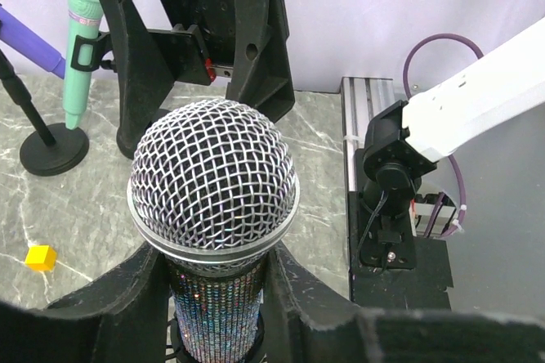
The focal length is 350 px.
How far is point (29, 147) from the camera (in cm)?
57.5
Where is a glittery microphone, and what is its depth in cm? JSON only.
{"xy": [215, 192], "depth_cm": 9.1}
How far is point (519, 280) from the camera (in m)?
0.434
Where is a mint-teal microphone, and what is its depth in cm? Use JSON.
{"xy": [75, 93], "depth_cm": 47.5}
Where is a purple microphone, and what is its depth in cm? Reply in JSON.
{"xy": [17, 36], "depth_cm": 42.6}
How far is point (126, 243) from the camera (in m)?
0.486
